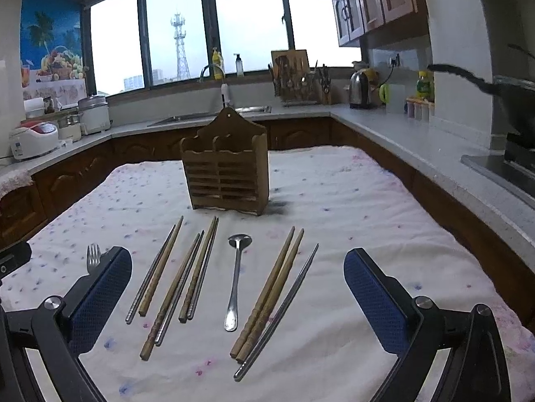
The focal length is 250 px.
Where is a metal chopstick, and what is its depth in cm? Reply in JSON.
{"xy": [269, 330], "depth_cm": 20.0}
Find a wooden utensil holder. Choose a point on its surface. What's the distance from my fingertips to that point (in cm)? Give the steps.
Where the fingertips would meet: at (237, 243), depth ≈ 12.9 cm
Wooden utensil holder: at (226, 161), depth ≈ 40.7 cm
Forward = object depth − fingertip depth = 40.7 − 12.9 = 27.8 cm
Right of the fingertips ≈ -1.6 cm
Down from the fingertips ≈ -5.7 cm
Distance = √(forward² + right² + down²) = √(27.8² + (-1.6)² + (-5.7)²) = 28.4 cm
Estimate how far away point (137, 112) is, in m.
1.96
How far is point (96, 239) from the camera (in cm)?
38.1
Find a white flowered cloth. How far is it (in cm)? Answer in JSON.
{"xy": [324, 361], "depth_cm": 15.5}
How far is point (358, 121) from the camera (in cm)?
88.1
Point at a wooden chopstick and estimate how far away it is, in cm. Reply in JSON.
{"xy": [269, 283], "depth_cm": 26.1}
